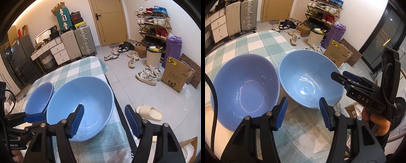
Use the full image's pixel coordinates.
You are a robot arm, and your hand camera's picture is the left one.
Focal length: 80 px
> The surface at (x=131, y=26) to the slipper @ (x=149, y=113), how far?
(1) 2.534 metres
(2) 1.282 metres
(1)
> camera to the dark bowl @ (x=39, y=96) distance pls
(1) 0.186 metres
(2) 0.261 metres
(2)
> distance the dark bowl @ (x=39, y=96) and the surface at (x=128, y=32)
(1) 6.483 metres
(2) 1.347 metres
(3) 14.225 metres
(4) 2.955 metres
(4)
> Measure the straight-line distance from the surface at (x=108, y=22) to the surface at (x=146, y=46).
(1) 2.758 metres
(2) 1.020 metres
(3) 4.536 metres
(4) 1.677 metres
(4)
